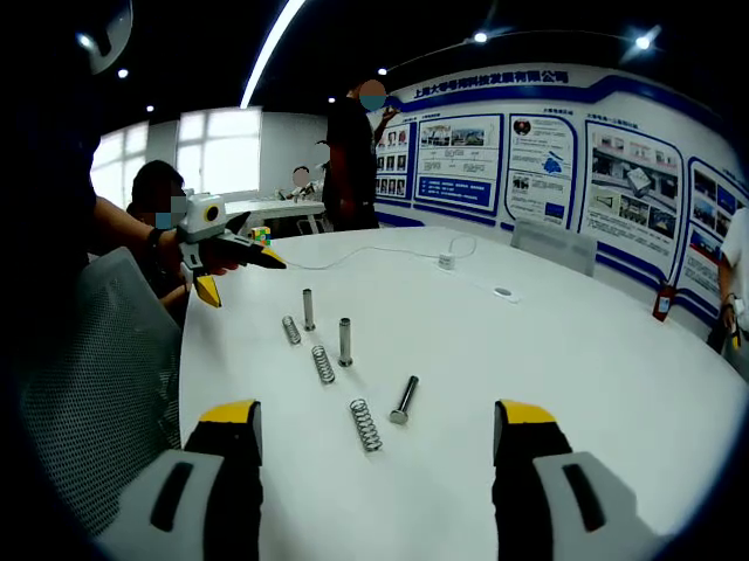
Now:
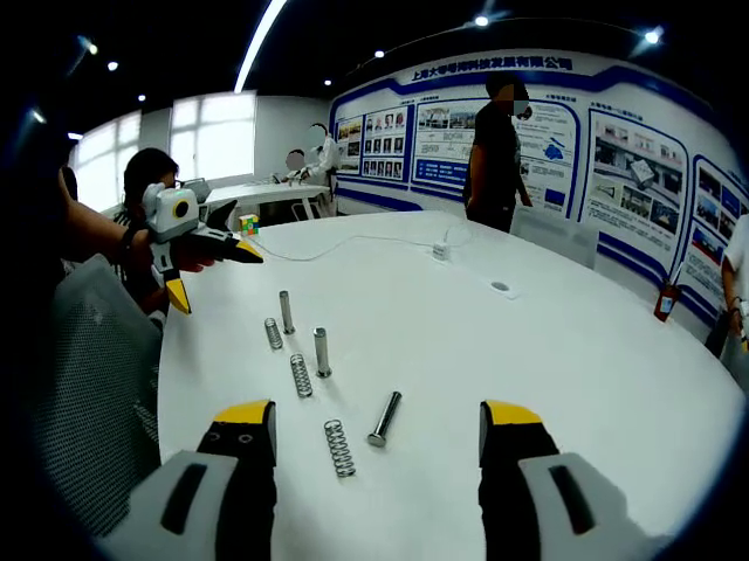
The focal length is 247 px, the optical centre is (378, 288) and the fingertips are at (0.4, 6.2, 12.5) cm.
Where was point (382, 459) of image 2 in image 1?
[403, 436]
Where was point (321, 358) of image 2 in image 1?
[344, 348]
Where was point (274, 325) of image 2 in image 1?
[292, 323]
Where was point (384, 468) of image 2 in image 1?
[406, 442]
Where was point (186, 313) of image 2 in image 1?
[216, 307]
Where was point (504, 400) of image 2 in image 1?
[519, 400]
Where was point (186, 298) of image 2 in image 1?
[217, 293]
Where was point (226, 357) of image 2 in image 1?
[248, 349]
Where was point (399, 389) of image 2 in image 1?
[415, 374]
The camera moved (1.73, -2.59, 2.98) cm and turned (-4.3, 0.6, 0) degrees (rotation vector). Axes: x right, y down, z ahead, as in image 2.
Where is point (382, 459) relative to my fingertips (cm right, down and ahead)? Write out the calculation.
In image 1: (403, 436)
Lens distortion: too large to triangulate
Depth ≈ 16.7 cm
Right of the camera ≈ 0.3 cm
Down from the camera ≈ 14.0 cm
Offset = (right, down, depth) - fingertips = (0.3, 14.0, 16.7) - (0.4, 6.2, 12.5) = (-0.1, 7.8, 4.2) cm
Between the fingers? no
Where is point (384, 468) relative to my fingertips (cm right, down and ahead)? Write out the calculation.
In image 1: (406, 442)
Lens distortion: too large to triangulate
Depth ≈ 16.0 cm
Right of the camera ≈ 0.5 cm
Down from the camera ≈ 14.4 cm
Offset = (right, down, depth) - fingertips = (0.5, 14.4, 16.0) - (0.4, 6.2, 12.5) = (0.1, 8.2, 3.5) cm
Between the fingers? no
